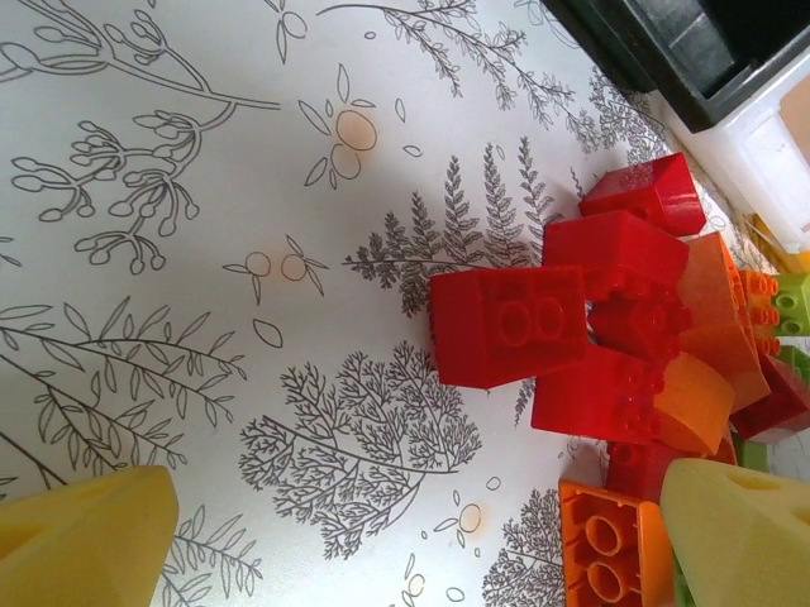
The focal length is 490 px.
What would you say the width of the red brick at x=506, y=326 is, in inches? 1.2 in
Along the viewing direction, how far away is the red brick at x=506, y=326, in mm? 139 mm
